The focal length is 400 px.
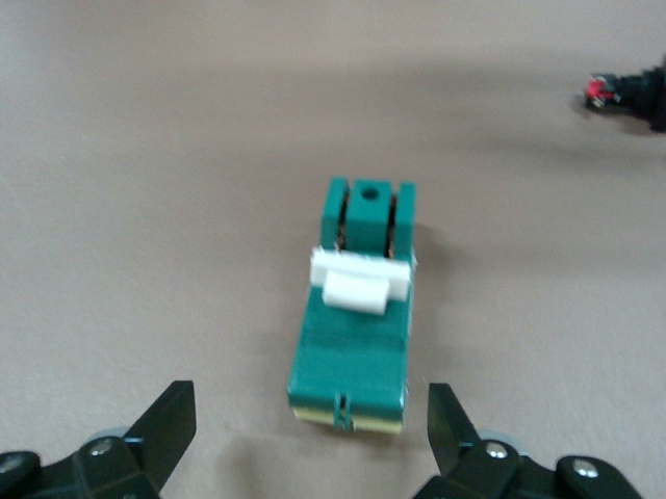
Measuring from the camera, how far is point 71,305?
0.21m

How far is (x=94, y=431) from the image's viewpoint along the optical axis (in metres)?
0.17

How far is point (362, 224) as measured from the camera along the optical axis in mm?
178

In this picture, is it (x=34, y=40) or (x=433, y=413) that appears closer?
(x=433, y=413)

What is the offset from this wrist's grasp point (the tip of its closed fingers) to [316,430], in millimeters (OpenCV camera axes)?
(2, 11, 1)

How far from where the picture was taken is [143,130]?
1.041 ft

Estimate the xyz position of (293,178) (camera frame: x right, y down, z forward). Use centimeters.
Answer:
(-2.8, -5.1, 27.0)

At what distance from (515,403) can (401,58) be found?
32.0cm

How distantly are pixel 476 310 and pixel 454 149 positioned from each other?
13.2 cm

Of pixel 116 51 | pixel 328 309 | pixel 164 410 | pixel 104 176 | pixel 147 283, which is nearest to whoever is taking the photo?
pixel 164 410

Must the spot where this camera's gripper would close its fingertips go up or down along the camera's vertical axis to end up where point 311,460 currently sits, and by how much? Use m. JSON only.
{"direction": "down", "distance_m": 0.019}

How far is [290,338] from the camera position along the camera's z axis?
194 mm

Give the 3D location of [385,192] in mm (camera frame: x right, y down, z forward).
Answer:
(23, -28, 186)

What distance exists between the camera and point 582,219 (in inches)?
9.17

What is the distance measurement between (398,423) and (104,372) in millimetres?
136

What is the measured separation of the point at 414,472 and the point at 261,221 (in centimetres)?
15.7

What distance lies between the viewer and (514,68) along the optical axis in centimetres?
35.2

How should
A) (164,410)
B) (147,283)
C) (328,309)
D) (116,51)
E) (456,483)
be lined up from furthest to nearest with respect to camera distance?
(116,51) > (147,283) > (328,309) > (164,410) > (456,483)

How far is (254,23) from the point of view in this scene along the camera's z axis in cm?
44.7

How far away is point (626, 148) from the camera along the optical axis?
0.895ft

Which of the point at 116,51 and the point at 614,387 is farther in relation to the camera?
the point at 116,51

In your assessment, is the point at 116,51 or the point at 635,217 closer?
the point at 635,217

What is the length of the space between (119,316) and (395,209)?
150mm

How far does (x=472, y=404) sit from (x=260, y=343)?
3.88 inches

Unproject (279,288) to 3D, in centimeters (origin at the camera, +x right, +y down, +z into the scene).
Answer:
(-3.0, 1.8, 21.3)

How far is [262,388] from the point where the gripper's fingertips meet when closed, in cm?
2.6

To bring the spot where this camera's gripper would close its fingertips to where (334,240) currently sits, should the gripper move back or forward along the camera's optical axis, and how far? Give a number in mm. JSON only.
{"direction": "forward", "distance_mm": 20}
